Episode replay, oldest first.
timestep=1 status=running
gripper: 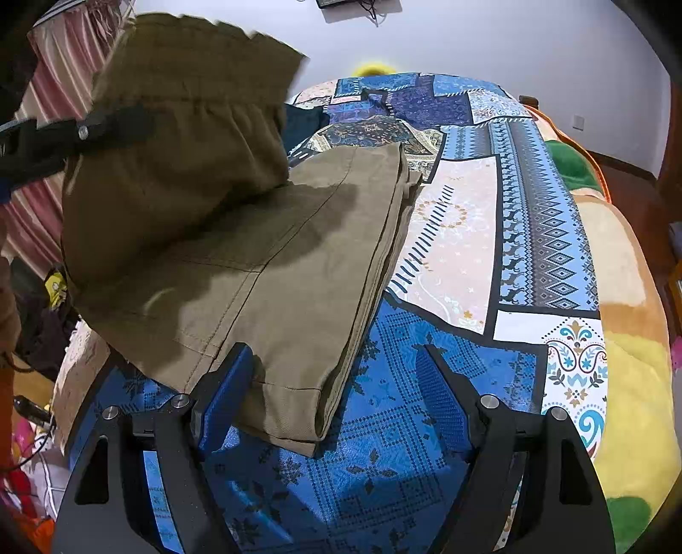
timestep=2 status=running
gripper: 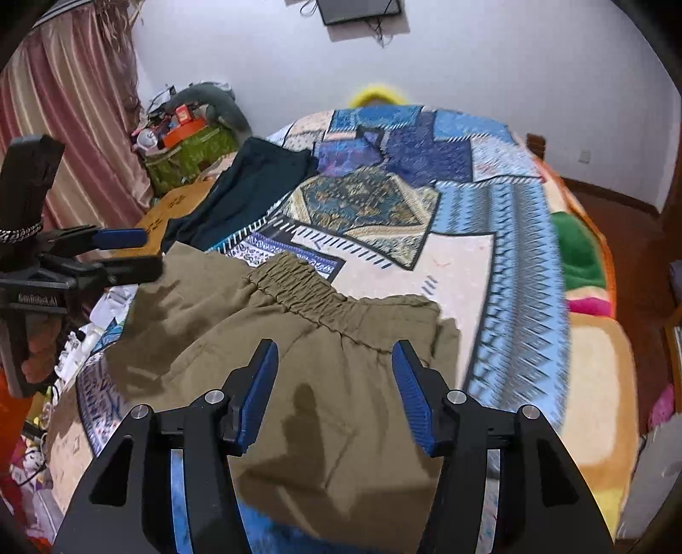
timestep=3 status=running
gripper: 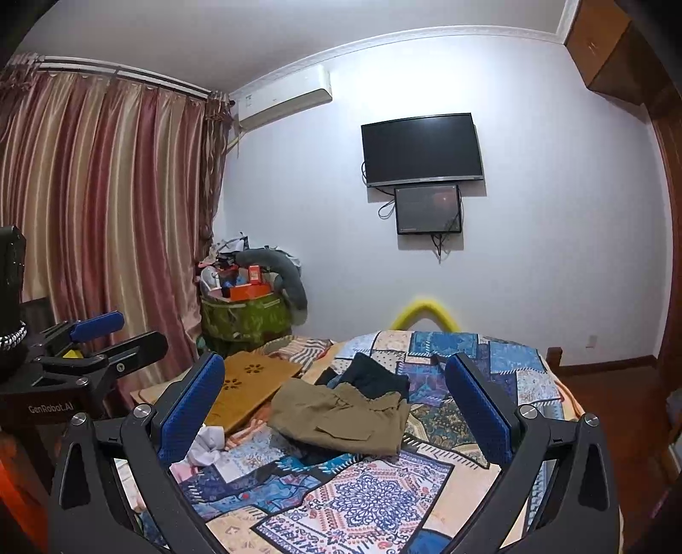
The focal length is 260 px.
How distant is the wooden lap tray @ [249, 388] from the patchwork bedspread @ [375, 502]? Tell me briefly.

The distance is about 65 centimeters.

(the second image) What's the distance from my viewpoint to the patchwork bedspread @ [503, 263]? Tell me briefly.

The patchwork bedspread @ [503, 263] sits about 25 centimeters away.

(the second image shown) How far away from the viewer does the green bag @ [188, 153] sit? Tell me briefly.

125 centimeters, roughly.

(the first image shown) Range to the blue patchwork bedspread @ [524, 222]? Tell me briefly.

19 centimeters.

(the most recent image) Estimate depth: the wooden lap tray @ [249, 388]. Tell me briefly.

Around 82 centimeters.

